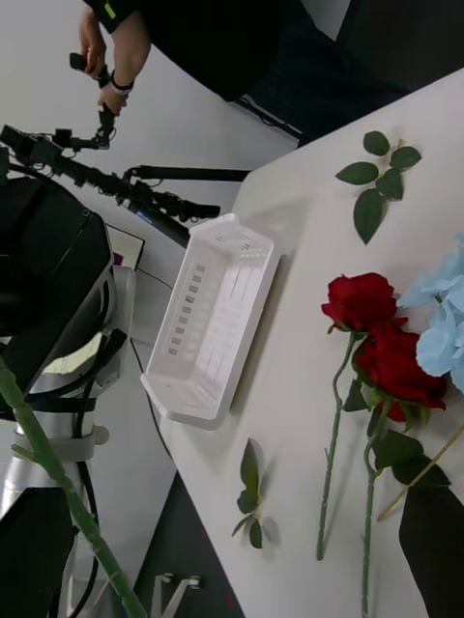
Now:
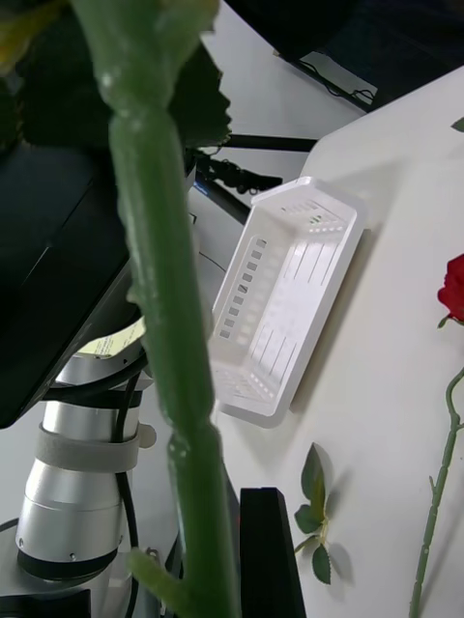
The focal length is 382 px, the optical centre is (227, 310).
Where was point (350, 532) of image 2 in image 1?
[277, 505]
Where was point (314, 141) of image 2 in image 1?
[246, 173]
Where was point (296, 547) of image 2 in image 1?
[237, 525]
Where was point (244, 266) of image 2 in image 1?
[186, 289]
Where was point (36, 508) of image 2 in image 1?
[14, 494]
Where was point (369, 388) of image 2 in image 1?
[288, 387]
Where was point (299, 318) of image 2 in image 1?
[235, 332]
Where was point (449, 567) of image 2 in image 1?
[340, 513]
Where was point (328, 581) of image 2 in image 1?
[260, 546]
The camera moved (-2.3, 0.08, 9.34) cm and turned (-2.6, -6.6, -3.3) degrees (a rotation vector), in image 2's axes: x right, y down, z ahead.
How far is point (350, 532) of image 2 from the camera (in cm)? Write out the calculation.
Same point in image 1: (277, 505)
Lens distortion: small
With the camera's turn undone = (277, 505) rotated by (2.6, 6.6, 3.3) degrees = (310, 491)
Disparity in y = 491 - 532 = -41 px
Pixels from centre = 491 - 310 = 181 px
Depth = (focal length · move down - pixels from centre · move ahead) / disparity = (382 · 0.08 - 181 · 9.34) / (-41) = (30.56 - 1690.54) / (-41) = -1659.98 / (-41) = 40.5 cm
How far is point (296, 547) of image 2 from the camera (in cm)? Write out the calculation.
Same point in image 1: (237, 525)
Lens distortion: small
With the camera's turn undone = (237, 525) rotated by (2.6, 6.6, 3.3) degrees = (269, 506)
Disparity in y = 506 - 547 = -41 px
Pixels from centre = 506 - 310 = 196 px
Depth = (focal length · move down - pixels from centre · move ahead) / disparity = (382 · 0.08 - 196 · 9.34) / (-41) = (30.56 - 1830.64) / (-41) = -1800.08 / (-41) = 43.9 cm
